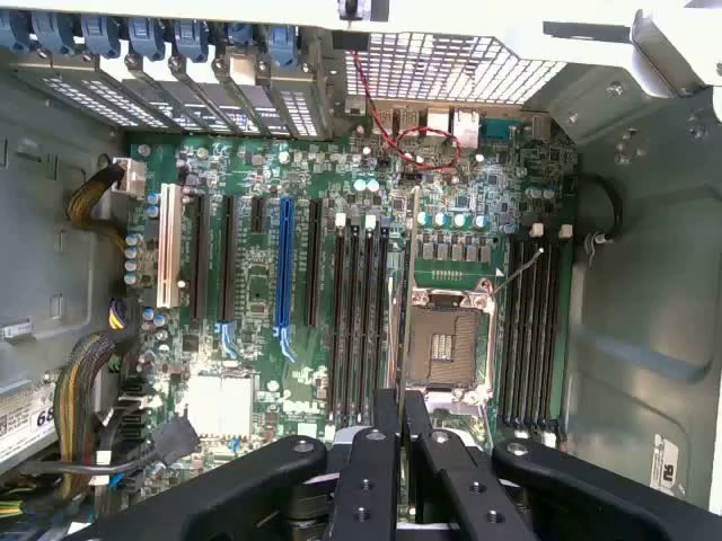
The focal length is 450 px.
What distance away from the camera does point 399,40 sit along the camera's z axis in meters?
0.200

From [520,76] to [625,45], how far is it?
0.057m

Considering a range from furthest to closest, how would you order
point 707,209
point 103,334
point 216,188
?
point 216,188 → point 103,334 → point 707,209

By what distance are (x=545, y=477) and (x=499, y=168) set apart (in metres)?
0.260

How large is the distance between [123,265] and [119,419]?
0.106 metres

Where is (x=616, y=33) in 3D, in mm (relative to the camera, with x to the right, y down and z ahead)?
(106, -101, 182)

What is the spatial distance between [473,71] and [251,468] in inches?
8.55

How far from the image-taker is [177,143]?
31.1 cm

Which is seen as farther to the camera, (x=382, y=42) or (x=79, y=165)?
(x=79, y=165)

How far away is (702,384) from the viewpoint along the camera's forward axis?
199 mm

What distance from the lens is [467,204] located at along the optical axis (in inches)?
12.43

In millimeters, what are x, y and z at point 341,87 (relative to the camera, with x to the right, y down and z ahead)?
(-11, -112, 264)

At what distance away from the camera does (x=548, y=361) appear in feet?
1.049

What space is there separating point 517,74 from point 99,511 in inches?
14.42

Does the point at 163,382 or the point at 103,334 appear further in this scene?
the point at 163,382

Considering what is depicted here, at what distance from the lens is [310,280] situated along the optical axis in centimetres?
31.0

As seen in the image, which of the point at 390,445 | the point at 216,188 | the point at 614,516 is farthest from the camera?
the point at 216,188

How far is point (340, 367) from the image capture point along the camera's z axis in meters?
0.317

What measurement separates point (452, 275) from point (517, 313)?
0.179 ft

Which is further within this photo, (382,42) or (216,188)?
(216,188)

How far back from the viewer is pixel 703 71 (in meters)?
0.174

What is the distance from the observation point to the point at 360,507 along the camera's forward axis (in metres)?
0.078

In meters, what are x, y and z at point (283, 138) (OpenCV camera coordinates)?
(-0.054, -0.097, 0.313)
